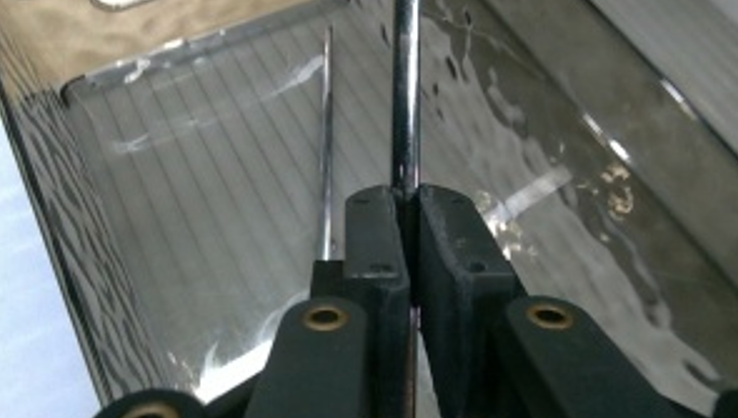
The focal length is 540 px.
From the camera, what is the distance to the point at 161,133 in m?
0.237

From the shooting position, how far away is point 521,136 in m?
0.199

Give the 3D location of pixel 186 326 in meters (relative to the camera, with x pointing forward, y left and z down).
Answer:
(0.201, 0.068, 0.044)

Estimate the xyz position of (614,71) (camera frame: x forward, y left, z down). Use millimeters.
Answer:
(190, -86, -48)

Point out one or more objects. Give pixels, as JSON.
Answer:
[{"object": "thin metal chopstick", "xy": [404, 43]}]

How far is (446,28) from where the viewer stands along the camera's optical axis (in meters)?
0.213

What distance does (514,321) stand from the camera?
0.231 feet

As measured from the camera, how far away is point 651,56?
281mm

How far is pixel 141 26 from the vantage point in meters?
0.245

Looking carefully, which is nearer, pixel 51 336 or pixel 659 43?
pixel 51 336

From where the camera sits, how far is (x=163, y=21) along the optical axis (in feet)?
0.819

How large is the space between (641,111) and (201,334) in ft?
0.576

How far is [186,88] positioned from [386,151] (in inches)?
3.85

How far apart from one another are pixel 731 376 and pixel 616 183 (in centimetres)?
6.4

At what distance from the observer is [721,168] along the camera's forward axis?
16.8 centimetres

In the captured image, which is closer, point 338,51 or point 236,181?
point 236,181

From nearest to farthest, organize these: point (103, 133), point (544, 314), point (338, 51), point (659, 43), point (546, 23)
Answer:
point (544, 314)
point (546, 23)
point (103, 133)
point (338, 51)
point (659, 43)

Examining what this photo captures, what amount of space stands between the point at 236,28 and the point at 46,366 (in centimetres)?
17.2
